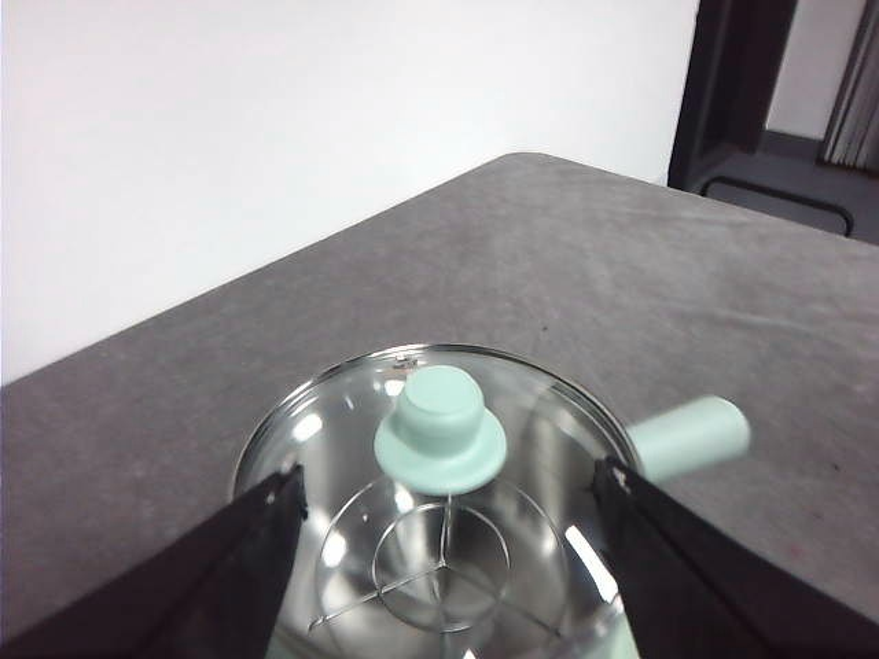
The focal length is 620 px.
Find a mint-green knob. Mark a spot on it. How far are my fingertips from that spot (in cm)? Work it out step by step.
Where the fingertips would meet: pixel (454, 480), depth ≈ 12.3 cm
Mint-green knob: pixel (441, 445), depth ≈ 21.8 cm
Forward = object depth - fingertip depth = 21.8 - 12.3 = 9.5 cm
Right of the fingertips ≈ -0.4 cm
Down from the fingertips ≈ 1.1 cm
Total distance = √(forward² + right² + down²) = √(9.5² + (-0.4)² + 1.1²) = 9.6 cm
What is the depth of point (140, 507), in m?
0.407
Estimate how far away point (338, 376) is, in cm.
29.6
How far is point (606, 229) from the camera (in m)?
0.730
